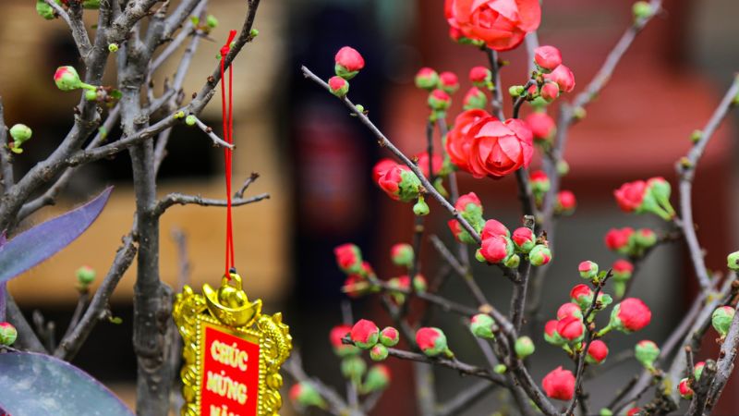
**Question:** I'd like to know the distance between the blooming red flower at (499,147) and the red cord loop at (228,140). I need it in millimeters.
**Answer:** 160

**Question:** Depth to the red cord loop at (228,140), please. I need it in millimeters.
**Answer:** 773

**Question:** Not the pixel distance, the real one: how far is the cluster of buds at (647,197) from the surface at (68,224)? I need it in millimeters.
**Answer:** 351

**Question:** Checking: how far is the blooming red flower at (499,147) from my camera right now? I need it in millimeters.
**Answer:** 707

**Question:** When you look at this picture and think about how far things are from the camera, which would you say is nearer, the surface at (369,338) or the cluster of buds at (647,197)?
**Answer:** surface at (369,338)

